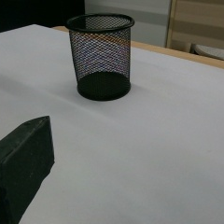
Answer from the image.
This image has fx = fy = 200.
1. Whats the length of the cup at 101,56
0.128 m, roughly.
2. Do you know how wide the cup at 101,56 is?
Looks like 0.078 m.
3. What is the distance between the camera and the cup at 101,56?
It's 0.257 m away.
